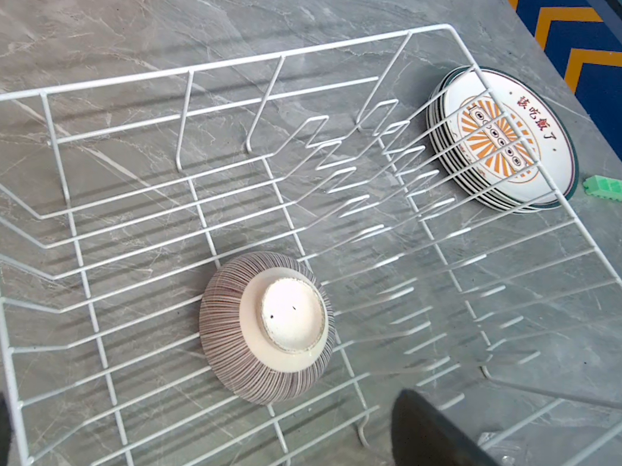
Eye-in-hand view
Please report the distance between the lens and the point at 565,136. ~581 mm.
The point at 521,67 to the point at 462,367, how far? ~445 mm.
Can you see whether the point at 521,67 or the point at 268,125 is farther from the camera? The point at 521,67.
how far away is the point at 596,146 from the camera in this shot ~675 mm.
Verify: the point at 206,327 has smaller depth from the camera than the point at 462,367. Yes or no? Yes.
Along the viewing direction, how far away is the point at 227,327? ~290 mm.
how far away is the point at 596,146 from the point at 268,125 ~488 mm.
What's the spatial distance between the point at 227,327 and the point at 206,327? ~18 mm.
